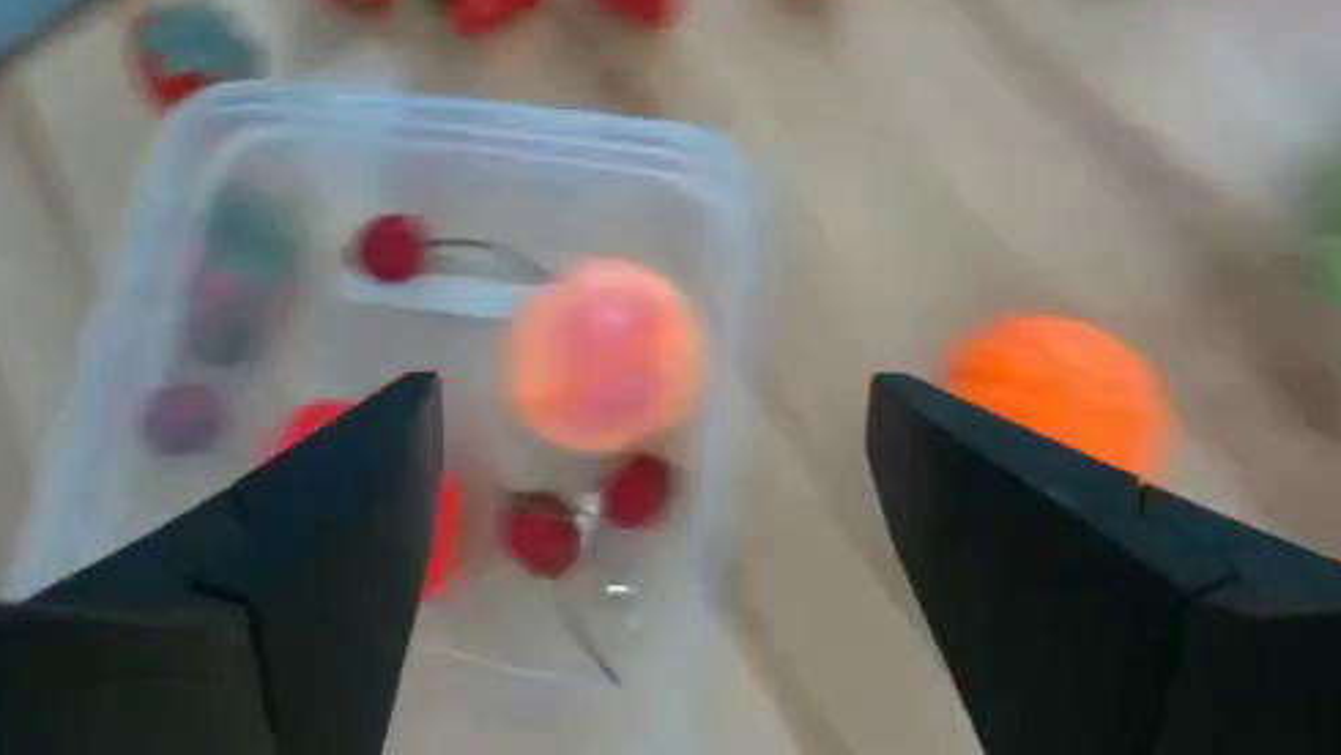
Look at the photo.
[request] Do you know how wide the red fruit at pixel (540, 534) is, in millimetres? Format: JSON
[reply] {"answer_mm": 21}
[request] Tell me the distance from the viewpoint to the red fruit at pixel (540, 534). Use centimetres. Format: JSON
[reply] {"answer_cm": 24.6}
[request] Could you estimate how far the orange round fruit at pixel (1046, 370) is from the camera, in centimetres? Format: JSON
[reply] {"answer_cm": 21.6}
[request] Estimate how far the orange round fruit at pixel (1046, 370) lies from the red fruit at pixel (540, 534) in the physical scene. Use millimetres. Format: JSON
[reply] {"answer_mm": 138}
